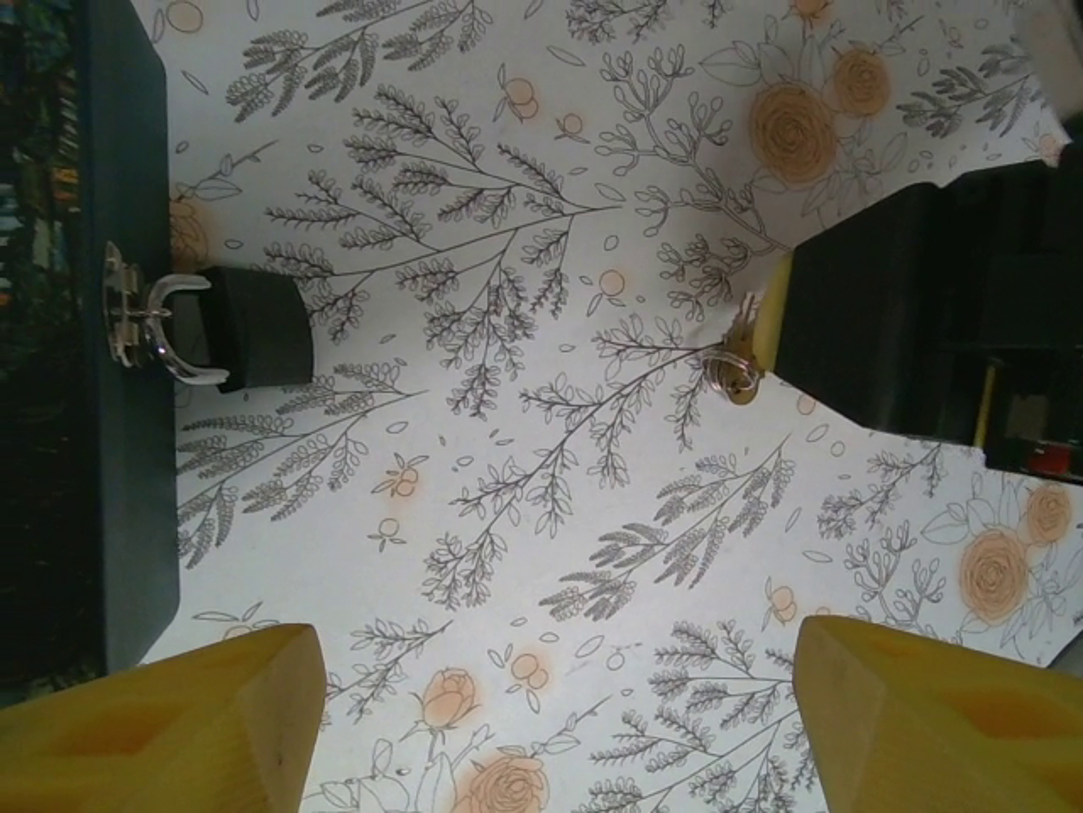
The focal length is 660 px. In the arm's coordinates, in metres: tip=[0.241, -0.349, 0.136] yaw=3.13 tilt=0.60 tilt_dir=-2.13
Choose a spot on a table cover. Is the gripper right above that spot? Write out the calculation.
Table cover: pixel (542, 510)
Spot straight below the gripper: (432, 537)
Error right in the picture ≈ 0.036 m
Error up in the picture ≈ 0.006 m
Picture right, in the arm's axes = (cos(yaw), sin(yaw)) = (cos(3.13), sin(3.13)) = (-1.000, 0.012)
Picture up, in the arm's axes = (-sin(yaw), cos(yaw)) = (-0.012, -1.000)
Move = error right × picture right + error up × picture up = 0.036 × (-1.000, 0.012) + 0.006 × (-0.012, -1.000) = (-0.036, -0.006) m
New position = tip + move = (0.241, -0.349) + (-0.036, -0.006) = (0.205, -0.355) m
Distance to move = √((-0.036)² + (-0.006)²) = 0.036 m
Lined up (within 0.02 m)? 0.036 ≥ 0.02, so no
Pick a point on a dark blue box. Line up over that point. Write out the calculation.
Dark blue box: pixel (127, 425)
Spot straight below the gripper: (432, 537)
Error right in the picture ≈ -0.070 m
Error up in the picture ≈ 0.034 m
Picture right, in the arm's axes = (cos(yaw), sin(yaw)) = (cos(3.13), sin(3.13)) = (-1.000, 0.012)
Picture up, in the arm's axes = (-sin(yaw), cos(yaw)) = (-0.012, -1.000)
Move = error right × picture right + error up × picture up = -0.070 × (-1.000, 0.012) + 0.034 × (-0.012, -1.000) = (0.070, -0.035) m
New position = tip + move = (0.241, -0.349) + (0.070, -0.035) = (0.311, -0.384) m
Distance to move = √(0.070² + (-0.035)²) = 0.078 m
Lined up before the move (within 0.02 m)? 0.078 ≥ 0.02, so no
